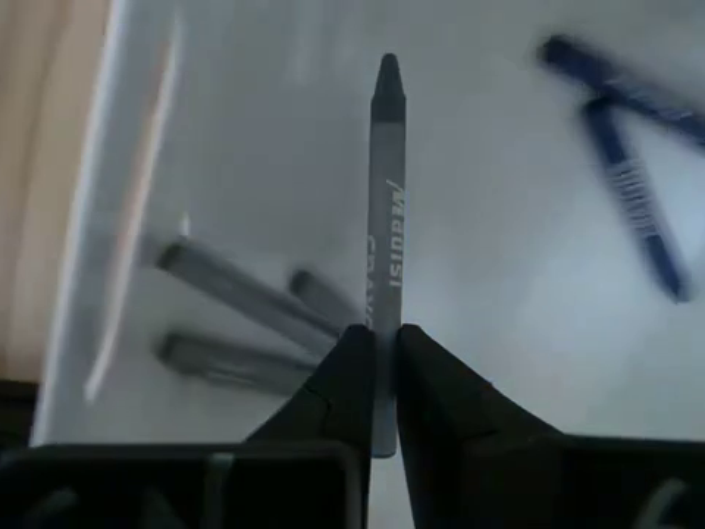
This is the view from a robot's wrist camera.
Now determine: the spot at (260, 313) or the grey crayon at pixel (382, 191), which is farther from the camera?
(A) the grey crayon at pixel (382, 191)
(B) the spot at (260, 313)
=> B
Find the depth of the spot at (237, 53).
(A) 187 millimeters
(B) 114 millimeters
(C) 69 millimeters
(D) 306 millimeters
=> B
closer to camera: the spot at (212, 99) or the spot at (585, 190)?
(A) the spot at (585, 190)
(B) the spot at (212, 99)
=> B
